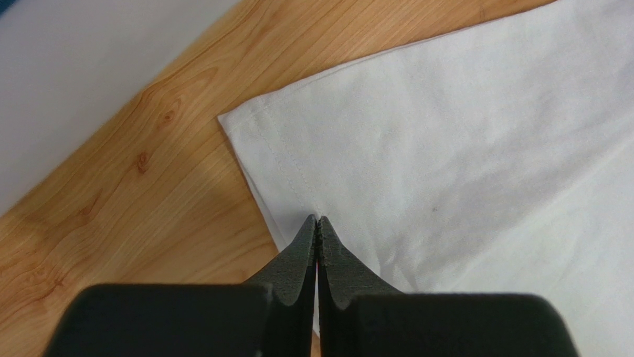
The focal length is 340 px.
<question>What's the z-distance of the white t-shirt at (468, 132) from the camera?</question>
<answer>15.6 cm</answer>
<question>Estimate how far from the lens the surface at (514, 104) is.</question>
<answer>15.6 cm</answer>
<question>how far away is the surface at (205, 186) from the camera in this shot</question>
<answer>14.5 cm</answer>
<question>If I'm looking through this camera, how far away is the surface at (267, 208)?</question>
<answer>15.1 cm</answer>
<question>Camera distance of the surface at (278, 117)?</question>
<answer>14.3 cm</answer>
